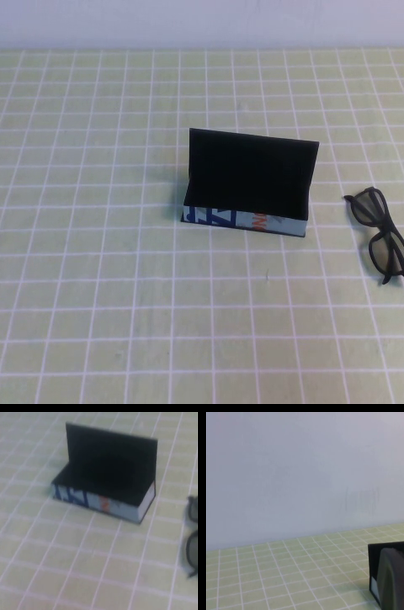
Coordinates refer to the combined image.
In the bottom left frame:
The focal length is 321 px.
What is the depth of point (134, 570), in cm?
43.8
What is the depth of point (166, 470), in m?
0.571
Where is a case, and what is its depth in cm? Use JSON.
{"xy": [108, 469], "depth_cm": 52.8}
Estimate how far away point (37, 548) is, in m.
0.477
